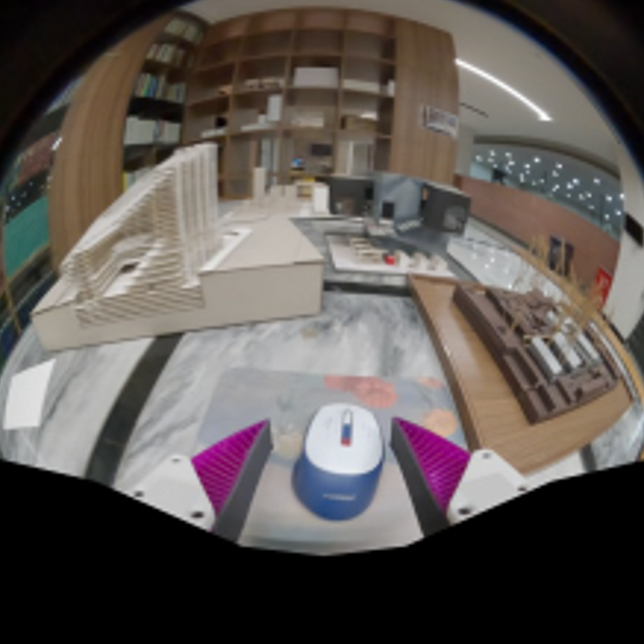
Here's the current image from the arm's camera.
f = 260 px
How much distance separates the camera from pixel <280, 439>?
0.22 meters.

Pixel <248, 163> — depth?
2.61 meters.

Is the distance from the camera to pixel <513, 219> smaller than the distance from the camera to pixel <374, 401>?
No.

Please compute the straight-line distance between pixel <248, 163> and pixel <374, 401>.
3.25 meters.

Range to pixel <424, 154>?
2.05 meters.

Give the depth of pixel <466, 189> relative to the camera.
5.14 meters.

What's the length of the vector from pixel <466, 189> to pixel <227, 330>?
6.98 meters.

